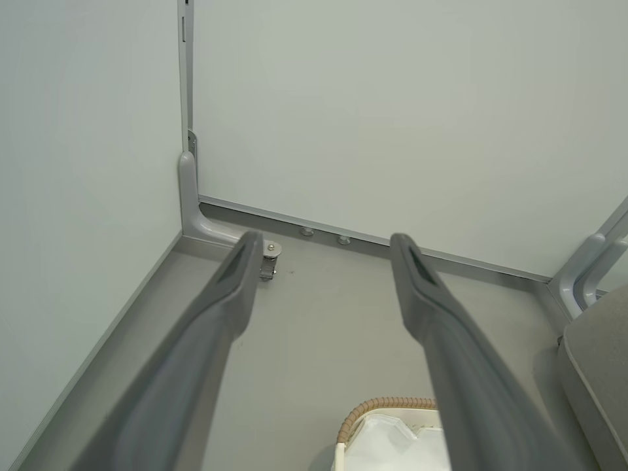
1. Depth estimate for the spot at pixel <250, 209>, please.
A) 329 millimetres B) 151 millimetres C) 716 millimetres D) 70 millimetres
C)
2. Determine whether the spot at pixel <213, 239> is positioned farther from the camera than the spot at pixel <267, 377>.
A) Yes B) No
A)
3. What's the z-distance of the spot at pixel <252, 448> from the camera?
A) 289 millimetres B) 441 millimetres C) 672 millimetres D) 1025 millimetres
B)
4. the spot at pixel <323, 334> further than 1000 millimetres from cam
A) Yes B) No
B)
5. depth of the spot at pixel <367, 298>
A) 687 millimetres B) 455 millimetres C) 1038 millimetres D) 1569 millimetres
A)
